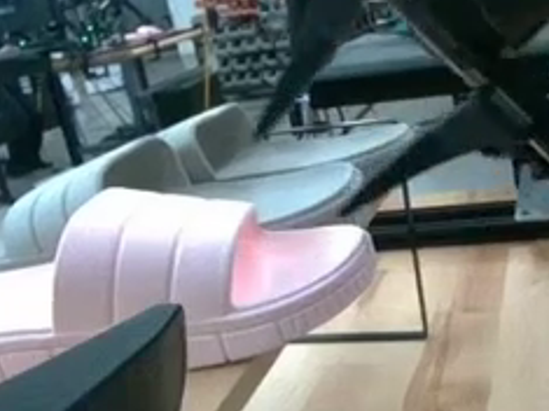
Distance, the surface at 332,169 to the surface at 339,164?
=> 6 millimeters.
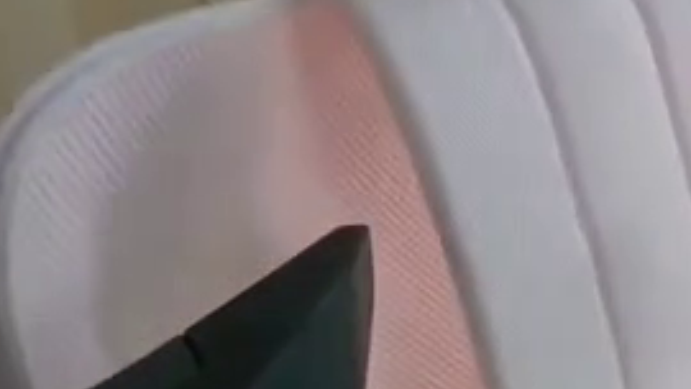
Distance, the surface at 551,39 to the surface at 505,116?
=> 16 millimeters.
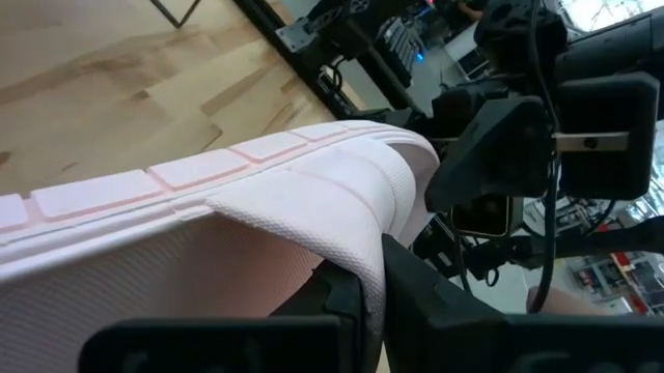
Distance, the surface at 126,122 to the surface at 372,264?
(A) 199 millimeters (B) 58 millimeters (C) 107 millimeters (D) 369 millimeters
=> D
